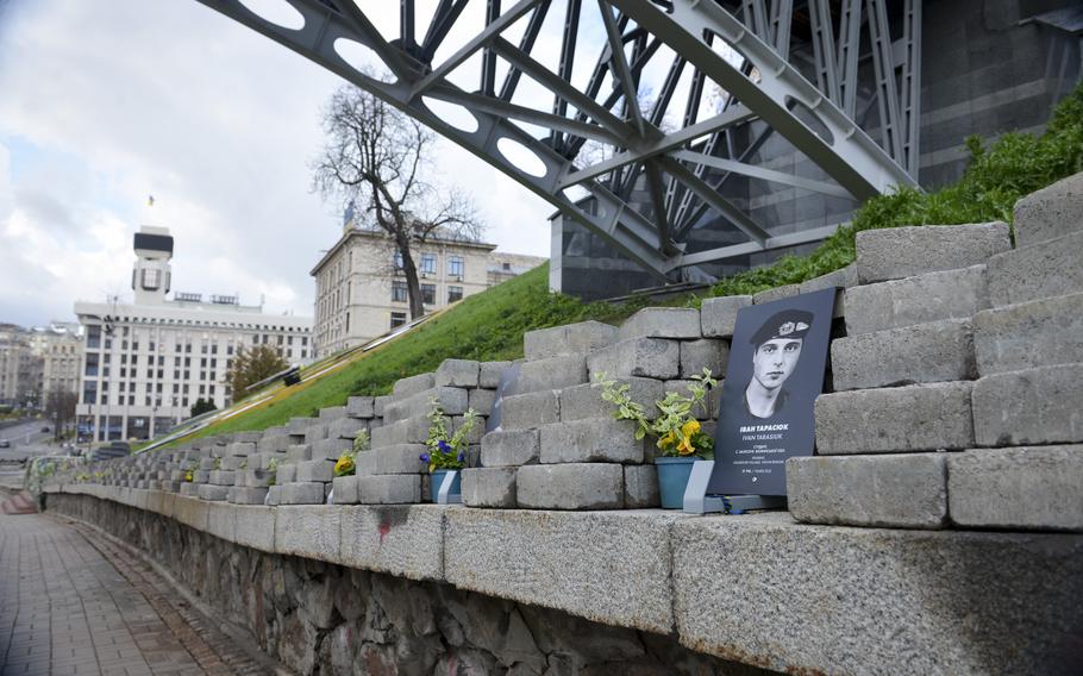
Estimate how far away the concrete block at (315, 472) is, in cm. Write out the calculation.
Endpoints: (296, 470), (332, 472)
True size ≈ 30.5 cm
Size in the image = √((332 - 296)² + (472 - 470)²) = 36 px
Focal length ≈ 880 px
Depth = focal length · true size / size in the image = 880 · 30.5 / 36 = 745.6 cm
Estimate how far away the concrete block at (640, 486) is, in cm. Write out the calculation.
Endpoints: (642, 464), (642, 508)
True size ≈ 19.4 cm
Size in the image = 508 - 464 = 44 px
Depth = focal length · true size / size in the image = 880 · 19.4 / 44 = 388.0 cm
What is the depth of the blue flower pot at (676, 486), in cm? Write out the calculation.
Endpoints: (676, 457), (676, 509)
True size ≈ 22.2 cm
Size in the image = 509 - 457 = 52 px
Depth = focal length · true size / size in the image = 880 · 22.2 / 52 = 375.7 cm
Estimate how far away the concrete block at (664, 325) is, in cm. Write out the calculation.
Endpoints: (620, 326), (700, 325)
True size ≈ 37.3 cm
Size in the image = √((700 - 620)² + (326 - 325)²) = 80 px
Depth = focal length · true size / size in the image = 880 · 37.3 / 80 = 410.3 cm
